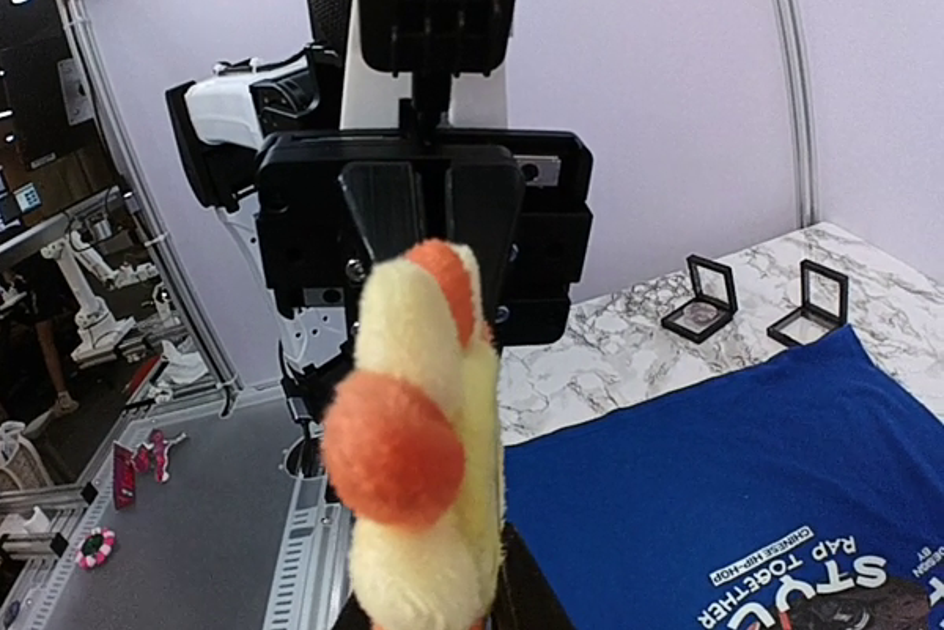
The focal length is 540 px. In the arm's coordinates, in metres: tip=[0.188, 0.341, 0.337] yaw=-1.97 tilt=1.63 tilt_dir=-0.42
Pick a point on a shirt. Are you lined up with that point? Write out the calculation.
Shirt: at (726, 523)
Going straight down, the gripper lands: below the image
Offset right in the image ≈ 0.151 m
Offset up in the image ≈ 0.197 m
Image right, in the arm's axes = (cos(yaw), sin(yaw)) = (cos(-1.97), sin(-1.97)) = (-0.389, -0.921)
Image up, in the arm's axes = (-sin(yaw), cos(yaw)) = (0.921, -0.389)
Move = offset right · image right + offset up · image up = 0.151 · (-0.389, -0.921) + 0.197 · (0.921, -0.389) = (0.123, -0.216) m
New position = tip + move = (0.188, 0.341) + (0.123, -0.216) = (0.311, 0.125) m
Length of the move = √(0.123² + (-0.216)²) = 0.249 m
Lined up (within 0.02 m)? 0.249 ≥ 0.02, so no
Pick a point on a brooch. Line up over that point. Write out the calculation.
Brooch: at (419, 478)
Going straight down, the gripper lands: below the image
Offset right in the image ≈ 0.011 m
Offset up in the image ≈ -0.031 m (as if seen from straight overhead; perspective puts the point's pixel above the landing spot)
Image right, in the arm's axes = (cos(yaw), sin(yaw)) = (cos(-1.97), sin(-1.97)) = (-0.389, -0.921)
Image up, in the arm's axes = (-sin(yaw), cos(yaw)) = (0.921, -0.389)
Move = offset right · image right + offset up · image up = 0.011 · (-0.389, -0.921) + (-0.031) · (0.921, -0.389) = (-0.033, 0.002) m
New position = tip + move = (0.188, 0.341) + (-0.033, 0.002) = (0.155, 0.343) m
Length of the move = √((-0.033)² + 0.002²) = 0.033 m
Lined up before the move (within 0.02 m)? 0.033 ≥ 0.02, so no
